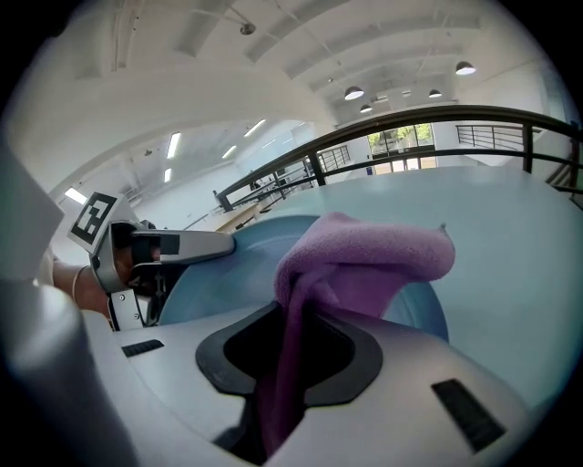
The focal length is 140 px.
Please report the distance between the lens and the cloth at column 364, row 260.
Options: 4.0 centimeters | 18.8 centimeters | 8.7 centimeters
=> 8.7 centimeters
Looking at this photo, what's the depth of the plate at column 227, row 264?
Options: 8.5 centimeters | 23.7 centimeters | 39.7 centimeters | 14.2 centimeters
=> 14.2 centimeters
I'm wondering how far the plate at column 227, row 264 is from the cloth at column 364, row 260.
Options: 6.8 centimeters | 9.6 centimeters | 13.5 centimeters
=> 13.5 centimeters
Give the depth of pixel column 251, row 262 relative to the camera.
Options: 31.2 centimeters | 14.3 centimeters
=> 14.3 centimeters
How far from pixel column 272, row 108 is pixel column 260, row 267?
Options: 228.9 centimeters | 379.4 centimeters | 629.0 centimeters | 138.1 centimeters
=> 379.4 centimeters
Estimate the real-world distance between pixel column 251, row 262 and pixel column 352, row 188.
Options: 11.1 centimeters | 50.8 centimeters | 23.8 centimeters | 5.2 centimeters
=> 50.8 centimeters
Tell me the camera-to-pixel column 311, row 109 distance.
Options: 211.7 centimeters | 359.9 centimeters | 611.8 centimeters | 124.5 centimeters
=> 359.9 centimeters
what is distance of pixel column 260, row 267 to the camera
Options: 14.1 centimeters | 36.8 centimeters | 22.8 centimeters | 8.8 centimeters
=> 14.1 centimeters
